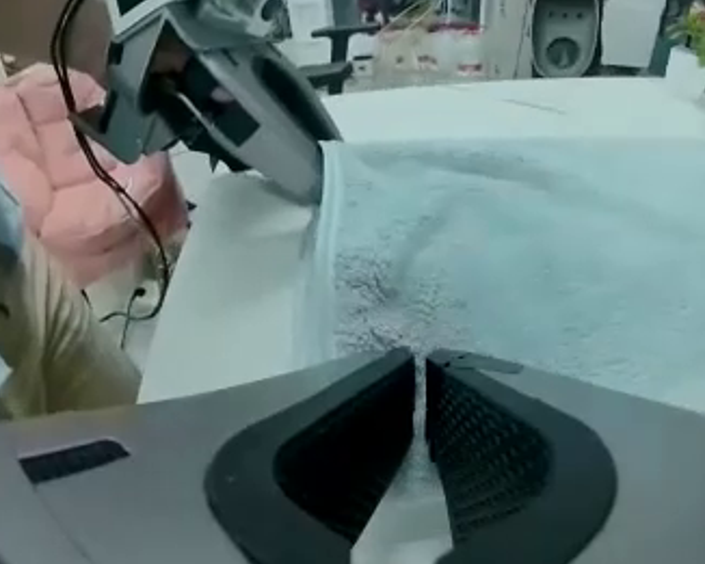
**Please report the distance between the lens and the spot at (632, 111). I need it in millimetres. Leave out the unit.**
256

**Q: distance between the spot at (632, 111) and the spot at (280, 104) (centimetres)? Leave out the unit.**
38.9

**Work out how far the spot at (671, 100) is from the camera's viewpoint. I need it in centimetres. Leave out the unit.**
26.7

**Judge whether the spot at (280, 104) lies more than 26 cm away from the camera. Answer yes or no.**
no

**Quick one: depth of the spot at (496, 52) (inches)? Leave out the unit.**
74.4

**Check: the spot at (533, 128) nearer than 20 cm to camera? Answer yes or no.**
no

